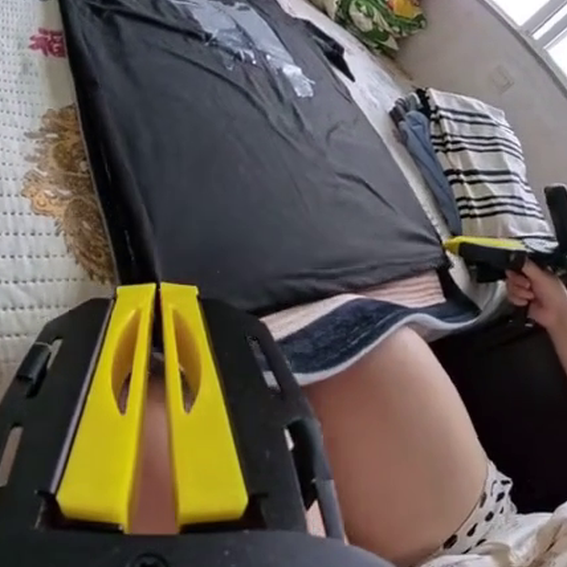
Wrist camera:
The point at [282, 264] — depth?
A) 10.6 cm B) 41.3 cm C) 20.9 cm
=> B
The point at [317, 85] — depth?
A) 591.4 cm B) 77.5 cm C) 152.5 cm D) 300.3 cm
=> B
The point at [227, 142] — depth?
A) 44.7 cm B) 10.7 cm C) 5.3 cm D) 21.9 cm
=> A
